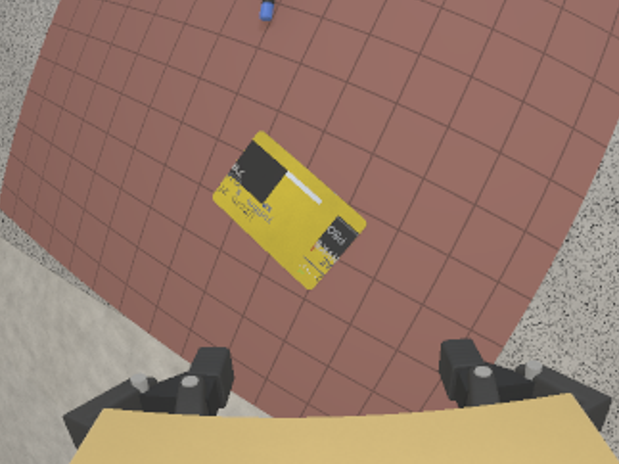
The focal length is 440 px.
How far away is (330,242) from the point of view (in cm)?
25.3

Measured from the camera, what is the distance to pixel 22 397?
1.37 m

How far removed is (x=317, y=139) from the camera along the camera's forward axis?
9.85 inches

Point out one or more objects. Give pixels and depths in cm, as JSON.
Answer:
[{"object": "card", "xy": [288, 209], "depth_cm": 25.9}]

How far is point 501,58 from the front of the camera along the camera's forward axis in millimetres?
212

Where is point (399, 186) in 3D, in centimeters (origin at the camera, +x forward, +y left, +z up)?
(23.8, -4.9, 2.5)

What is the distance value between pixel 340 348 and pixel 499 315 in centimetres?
9.5

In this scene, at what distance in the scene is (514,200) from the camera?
218mm

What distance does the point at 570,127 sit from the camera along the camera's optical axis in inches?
8.02

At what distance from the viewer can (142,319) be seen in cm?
30.5

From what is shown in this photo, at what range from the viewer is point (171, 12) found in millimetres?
275

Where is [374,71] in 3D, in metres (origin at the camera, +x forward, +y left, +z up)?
(0.236, -0.036, 0.090)

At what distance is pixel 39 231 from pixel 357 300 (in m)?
0.28
